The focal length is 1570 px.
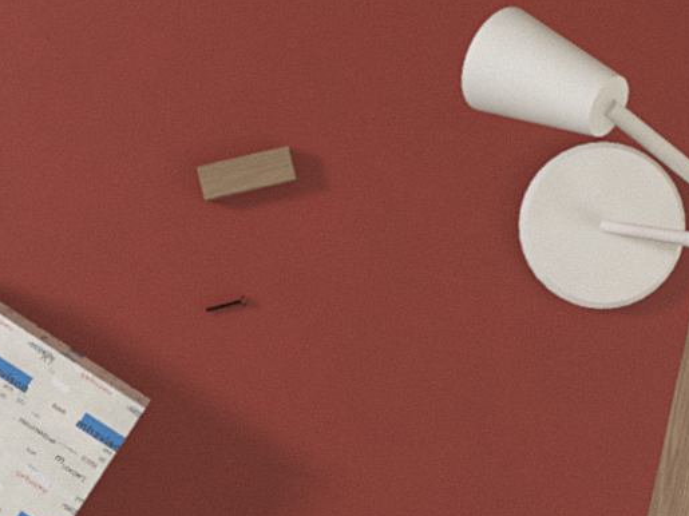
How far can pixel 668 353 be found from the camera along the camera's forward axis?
4.695 feet

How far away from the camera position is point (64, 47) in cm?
139.5

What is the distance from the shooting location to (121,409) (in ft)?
4.271

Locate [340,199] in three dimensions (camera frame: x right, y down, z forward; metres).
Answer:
(-0.004, -0.052, 1.411)

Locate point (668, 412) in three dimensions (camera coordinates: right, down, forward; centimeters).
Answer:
(29.5, 14.1, 143.1)

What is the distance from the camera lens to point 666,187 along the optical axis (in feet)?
4.641

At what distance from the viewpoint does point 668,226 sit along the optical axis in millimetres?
1414

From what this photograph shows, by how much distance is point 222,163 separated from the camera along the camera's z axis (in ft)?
4.543

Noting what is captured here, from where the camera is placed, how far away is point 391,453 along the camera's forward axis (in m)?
1.412

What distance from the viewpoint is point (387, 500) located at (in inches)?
55.54

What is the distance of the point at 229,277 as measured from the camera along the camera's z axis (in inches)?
55.23
